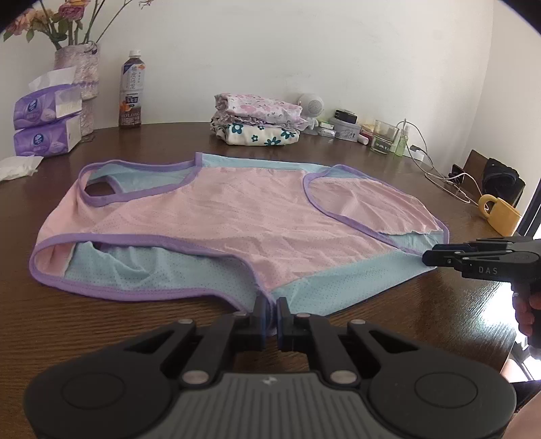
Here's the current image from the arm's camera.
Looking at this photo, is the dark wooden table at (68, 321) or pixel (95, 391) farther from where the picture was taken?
the dark wooden table at (68, 321)
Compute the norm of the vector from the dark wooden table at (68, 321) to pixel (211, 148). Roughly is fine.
approx. 39 centimeters
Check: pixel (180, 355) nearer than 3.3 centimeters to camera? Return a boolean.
false
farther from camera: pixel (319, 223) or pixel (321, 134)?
pixel (321, 134)
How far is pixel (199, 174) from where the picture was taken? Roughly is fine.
approx. 33 centimeters
